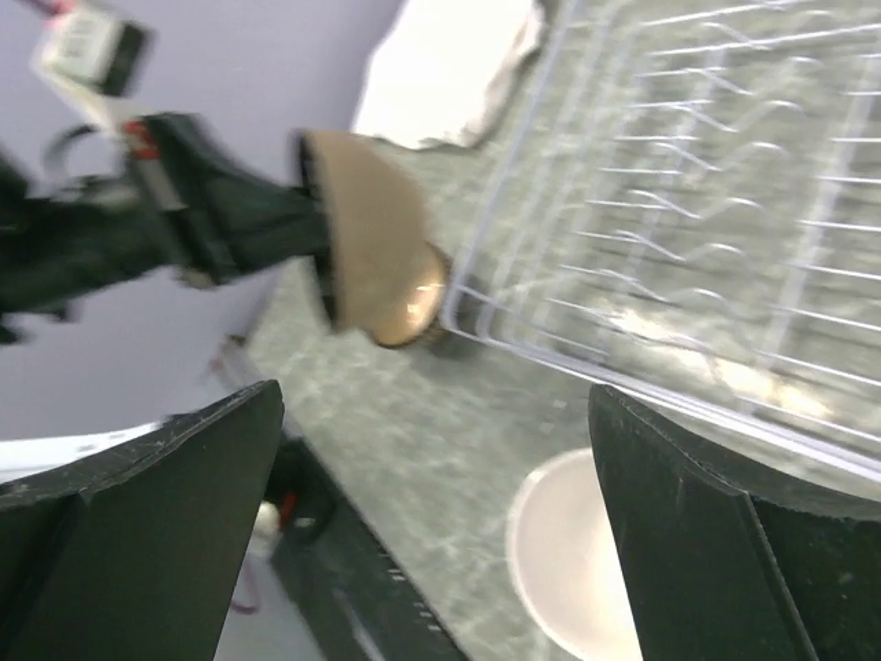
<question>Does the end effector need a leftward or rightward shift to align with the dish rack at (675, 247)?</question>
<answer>Pretty sure it's right.</answer>
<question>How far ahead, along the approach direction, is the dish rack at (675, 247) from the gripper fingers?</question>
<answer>9.3 inches more.</answer>
